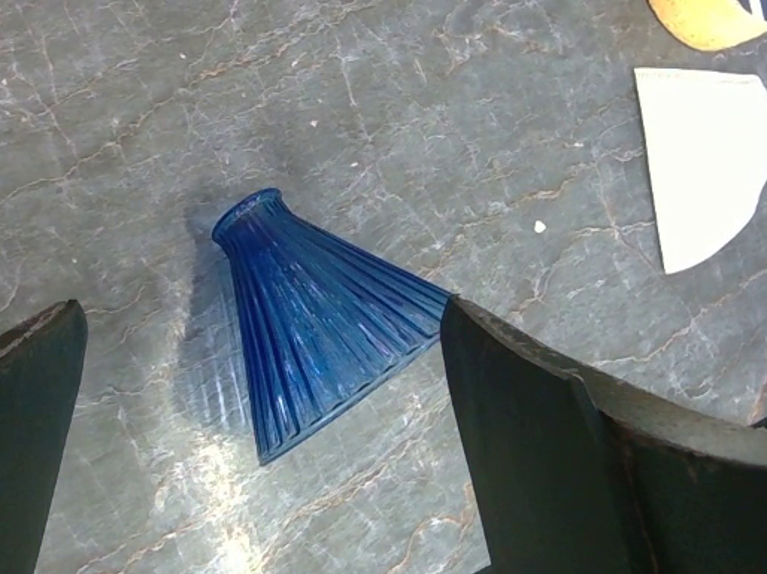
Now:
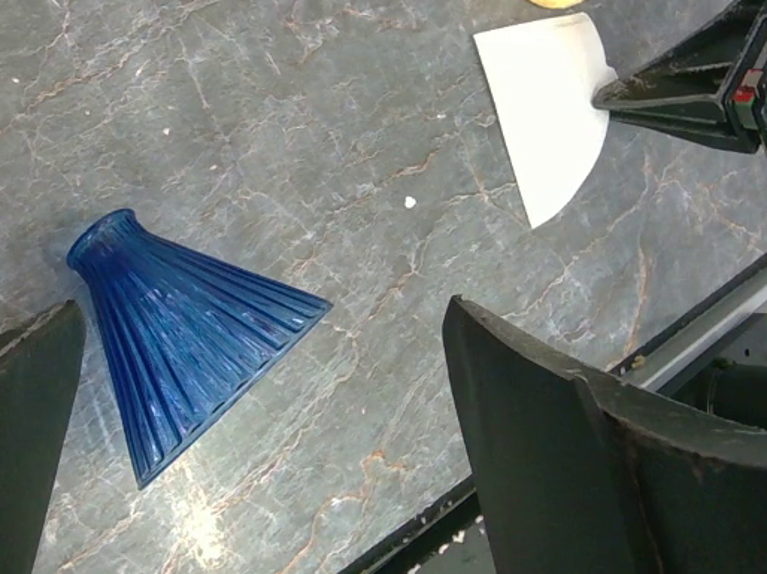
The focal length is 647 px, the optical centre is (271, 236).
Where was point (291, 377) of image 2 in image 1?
[406, 385]
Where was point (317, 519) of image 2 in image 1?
[414, 536]
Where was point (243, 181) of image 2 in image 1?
[381, 182]
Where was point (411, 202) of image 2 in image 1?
[540, 226]
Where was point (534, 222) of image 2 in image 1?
[671, 269]
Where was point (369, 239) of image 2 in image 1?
[495, 258]
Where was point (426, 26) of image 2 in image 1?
[571, 53]
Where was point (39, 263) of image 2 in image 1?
[182, 232]
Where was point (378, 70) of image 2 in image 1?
[521, 91]
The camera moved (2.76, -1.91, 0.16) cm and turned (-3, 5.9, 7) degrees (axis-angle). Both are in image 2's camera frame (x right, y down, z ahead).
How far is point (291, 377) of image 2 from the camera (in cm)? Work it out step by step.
Same point in image 1: (406, 385)
Lens distortion: small
Without the rotation = (406, 385) rotated by (3, -5.9, -7) degrees = (351, 335)
Parallax in x = 351 - 291 = 60 px
Pixels from centre = 351 - 271 = 80 px
Depth = (focal length × move right - pixels from centre × move ahead) / parallax = (647 × 2.76 - 80 × 0.16) / 60 = (1785.72 - 12.8) / 60 = 1772.92 / 60 = 29.5 cm
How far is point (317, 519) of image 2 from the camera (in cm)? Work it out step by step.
Same point in image 1: (414, 536)
Lens distortion: small
Without the rotation = (414, 536) rotated by (3, -5.9, -7) degrees = (375, 476)
Parallax in x = 375 - 317 = 58 px
Pixels from centre = 375 - 271 = 104 px
Depth = (focal length × move right - pixels from centre × move ahead) / parallax = (647 × 2.76 - 104 × 0.16) / 58 = (1785.72 - 16.64) / 58 = 1769.08 / 58 = 30.5 cm
